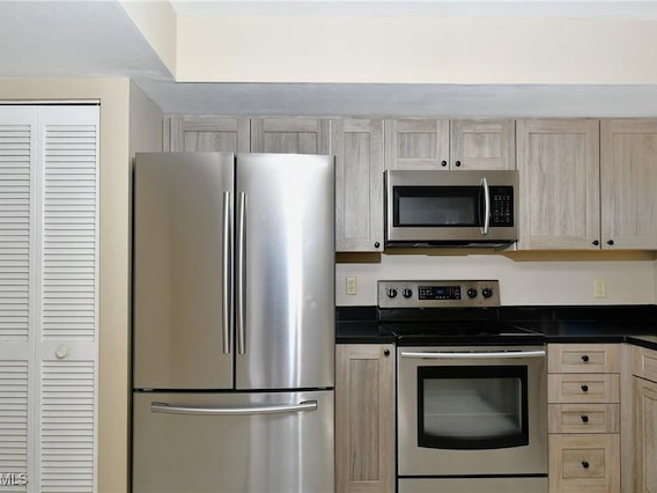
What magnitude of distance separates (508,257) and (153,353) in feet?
6.99

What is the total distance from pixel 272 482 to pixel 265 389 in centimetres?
41

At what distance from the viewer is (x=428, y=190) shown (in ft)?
9.86

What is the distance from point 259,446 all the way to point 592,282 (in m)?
2.24

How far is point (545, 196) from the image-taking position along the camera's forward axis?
3.07 meters

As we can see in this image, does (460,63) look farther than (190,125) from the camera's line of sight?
No

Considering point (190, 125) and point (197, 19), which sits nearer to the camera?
point (197, 19)

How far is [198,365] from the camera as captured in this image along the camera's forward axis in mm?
2441

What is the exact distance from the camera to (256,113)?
2958mm

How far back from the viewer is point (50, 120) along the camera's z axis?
7.90 ft

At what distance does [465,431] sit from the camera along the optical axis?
2.79 metres

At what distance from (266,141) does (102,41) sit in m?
1.13

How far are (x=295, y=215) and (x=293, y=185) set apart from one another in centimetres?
14

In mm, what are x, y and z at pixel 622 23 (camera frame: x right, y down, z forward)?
(1338, -1013, 2553)

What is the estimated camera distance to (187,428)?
2.44 metres

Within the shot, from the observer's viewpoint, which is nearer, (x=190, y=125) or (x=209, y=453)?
(x=209, y=453)

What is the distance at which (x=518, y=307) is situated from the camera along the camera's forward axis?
3.38 metres

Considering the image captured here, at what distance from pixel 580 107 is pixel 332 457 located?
2.11m

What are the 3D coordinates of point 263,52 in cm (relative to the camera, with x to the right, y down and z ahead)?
(-29, -86, 247)

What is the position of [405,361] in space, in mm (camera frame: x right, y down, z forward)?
(380, 569, 2756)

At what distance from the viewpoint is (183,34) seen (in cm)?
246
